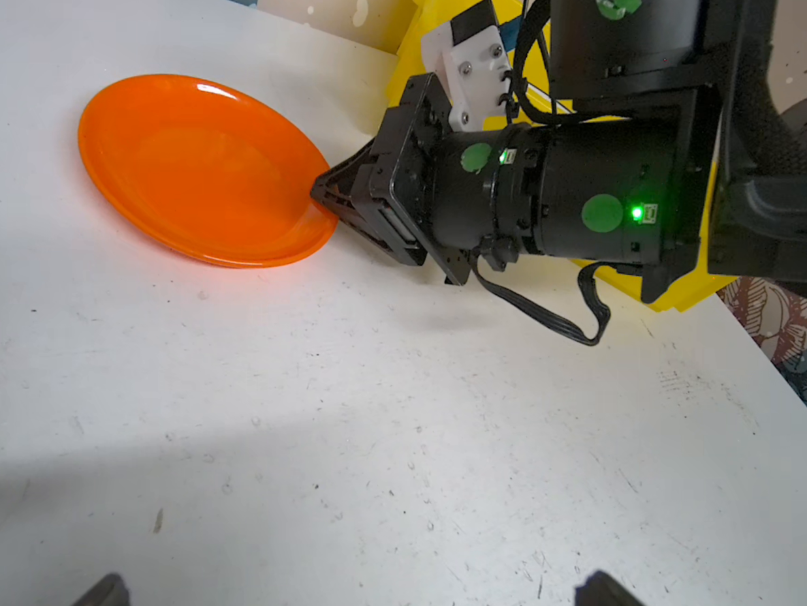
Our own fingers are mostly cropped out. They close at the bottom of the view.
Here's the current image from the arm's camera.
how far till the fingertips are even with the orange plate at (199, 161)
23.7 centimetres.
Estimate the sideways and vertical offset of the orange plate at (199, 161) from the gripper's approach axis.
9.5 centimetres left / 4.8 centimetres up.
